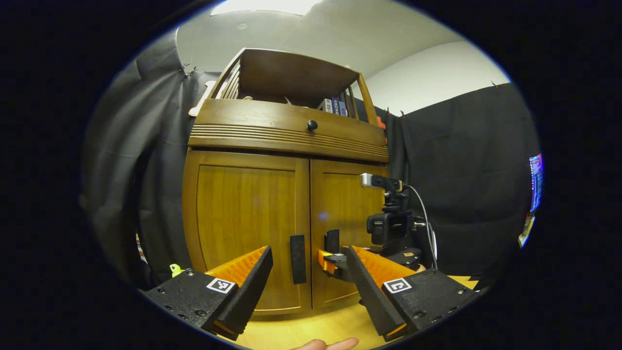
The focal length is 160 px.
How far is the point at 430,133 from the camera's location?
35.57 inches

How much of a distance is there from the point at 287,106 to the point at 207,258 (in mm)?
435

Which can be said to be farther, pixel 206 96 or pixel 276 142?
pixel 206 96

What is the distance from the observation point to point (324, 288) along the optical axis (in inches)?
11.51

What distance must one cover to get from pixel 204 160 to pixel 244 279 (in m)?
0.27

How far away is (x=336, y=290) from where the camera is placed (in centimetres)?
29.8

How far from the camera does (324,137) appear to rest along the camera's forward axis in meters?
0.36

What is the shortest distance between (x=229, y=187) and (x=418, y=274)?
31.2 cm

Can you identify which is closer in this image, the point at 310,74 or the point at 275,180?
the point at 275,180

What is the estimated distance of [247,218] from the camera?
27.2 centimetres

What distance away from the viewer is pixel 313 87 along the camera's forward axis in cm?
72.9

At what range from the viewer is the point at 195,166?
24.6cm

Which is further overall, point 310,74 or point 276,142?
point 310,74

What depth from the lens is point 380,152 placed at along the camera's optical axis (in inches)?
16.87

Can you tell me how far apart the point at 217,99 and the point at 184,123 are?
52.8 centimetres

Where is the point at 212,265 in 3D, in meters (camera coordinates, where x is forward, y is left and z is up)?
(0.217, 0.199, -0.203)

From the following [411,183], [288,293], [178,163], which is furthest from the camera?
[411,183]

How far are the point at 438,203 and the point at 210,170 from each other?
119.3 centimetres

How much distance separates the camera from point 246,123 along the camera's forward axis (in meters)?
0.30

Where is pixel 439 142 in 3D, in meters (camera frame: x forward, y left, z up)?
(0.821, -0.938, 0.286)

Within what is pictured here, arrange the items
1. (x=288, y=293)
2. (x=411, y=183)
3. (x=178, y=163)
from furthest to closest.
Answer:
(x=411, y=183) > (x=178, y=163) > (x=288, y=293)

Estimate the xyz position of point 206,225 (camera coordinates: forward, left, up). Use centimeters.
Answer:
(23.5, 19.8, -10.4)

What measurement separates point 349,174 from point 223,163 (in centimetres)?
29.1
